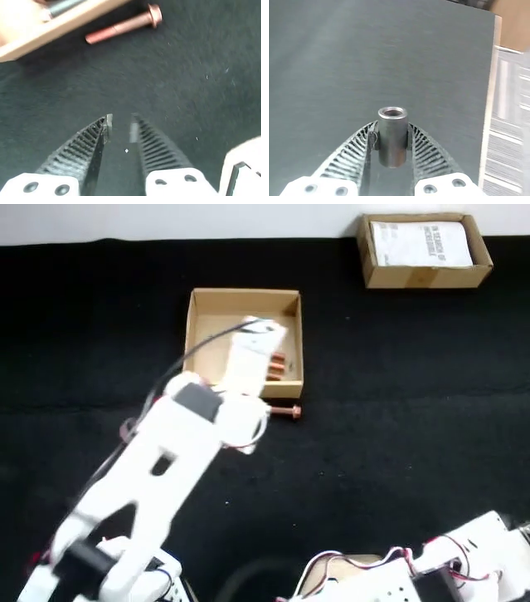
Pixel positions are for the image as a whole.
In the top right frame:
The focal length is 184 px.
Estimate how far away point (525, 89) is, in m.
0.982
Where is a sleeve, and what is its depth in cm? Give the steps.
Pixel: (392, 141)
Edge pixels: (391, 167), (393, 106)
Size in pixels = sqrt((393 - 391)^2 + (167 - 106)^2) = 61 px
True size: about 4.1 cm
Depth = focal length * true size / size in pixels = 184 * 4.1 / 61 = 12.4 cm
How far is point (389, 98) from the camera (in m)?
0.256
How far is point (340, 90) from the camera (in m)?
0.260
